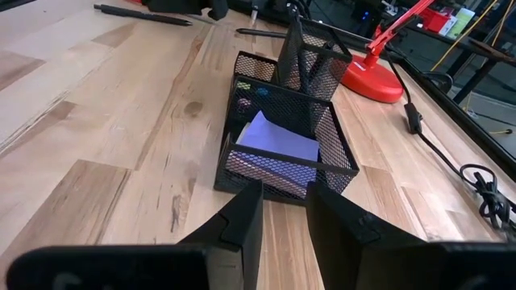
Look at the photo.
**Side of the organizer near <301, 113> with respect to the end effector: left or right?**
Right!

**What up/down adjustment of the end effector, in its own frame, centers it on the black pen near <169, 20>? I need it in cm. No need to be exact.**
You'd move 10cm up.

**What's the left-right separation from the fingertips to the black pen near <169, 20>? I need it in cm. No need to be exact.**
17cm left.

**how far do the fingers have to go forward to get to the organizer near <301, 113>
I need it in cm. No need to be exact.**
18cm more.

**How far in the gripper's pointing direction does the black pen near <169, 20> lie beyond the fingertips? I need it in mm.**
Around 391mm to go.

